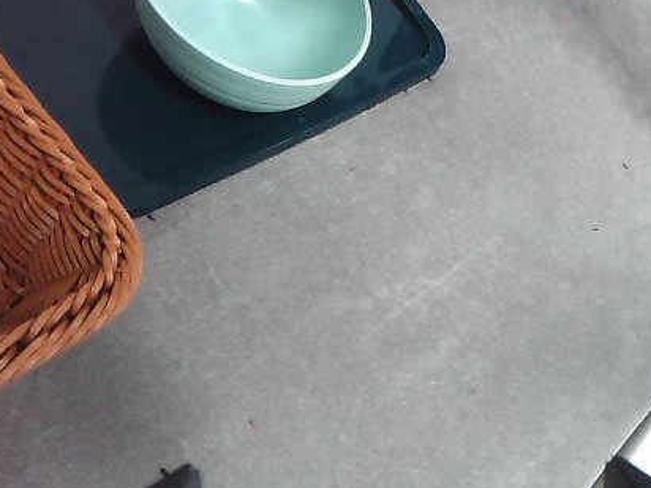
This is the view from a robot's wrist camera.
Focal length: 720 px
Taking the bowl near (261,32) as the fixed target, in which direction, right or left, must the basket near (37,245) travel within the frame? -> right
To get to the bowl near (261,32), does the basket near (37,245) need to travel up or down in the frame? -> up
